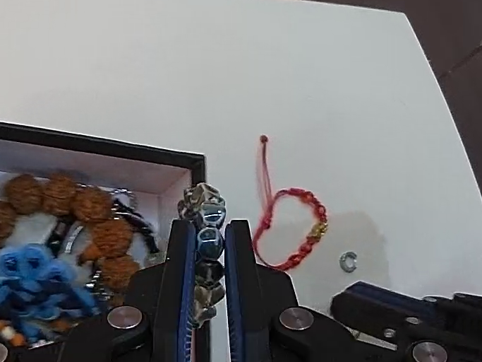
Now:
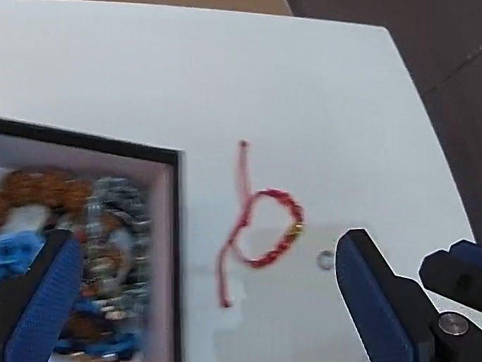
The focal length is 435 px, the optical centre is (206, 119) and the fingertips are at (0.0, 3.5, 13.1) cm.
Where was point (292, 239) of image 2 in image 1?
[314, 241]
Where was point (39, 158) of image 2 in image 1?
[45, 163]
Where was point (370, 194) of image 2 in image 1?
[392, 189]
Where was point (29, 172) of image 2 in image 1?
[34, 177]
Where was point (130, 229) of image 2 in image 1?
[146, 237]
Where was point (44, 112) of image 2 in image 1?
[49, 108]
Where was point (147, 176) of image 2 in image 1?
[165, 181]
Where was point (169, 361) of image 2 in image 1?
out of view
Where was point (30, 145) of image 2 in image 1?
[34, 149]
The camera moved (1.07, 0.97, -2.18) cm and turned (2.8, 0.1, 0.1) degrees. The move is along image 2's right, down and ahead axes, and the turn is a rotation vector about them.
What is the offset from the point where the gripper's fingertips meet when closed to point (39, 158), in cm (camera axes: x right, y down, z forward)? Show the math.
Same point in image 1: (45, 163)
Lens distortion: small
Corrected for the turn = (45, 163) rotated by (-2.8, -0.1, -0.1) degrees = (43, 185)
Parallax in y = 185 - 158 = 27 px
Pixels from centre = 185 - 119 = 66 px
Depth = (focal length · move down - pixels from centre · move ahead) / parallax = (435 · 0.97 - 66 · (-2.18)) / 27 = (421.95 - (-143.88)) / 27 = 565.83 / 27 = 21.0 cm
Right of the camera ≈ -8.5 cm
Down from the camera ≈ 1.9 cm
Offset = (right, down, depth) - fingertips = (-8.5, 1.9, 21.0) - (0.0, 3.5, 13.1) = (-8.5, -1.6, 7.9) cm
Is that point where the fingertips would close? no
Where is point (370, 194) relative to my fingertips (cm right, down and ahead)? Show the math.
Same point in image 1: (392, 189)
Lens distortion: too large to triangulate
Estimated depth ≈ 33.1 cm
Right of the camera ≈ 13.2 cm
Down from the camera ≈ 6.0 cm
Offset = (right, down, depth) - fingertips = (13.2, 6.0, 33.1) - (0.0, 3.5, 13.1) = (13.2, 2.5, 20.0) cm
Is that point where the fingertips would close? no
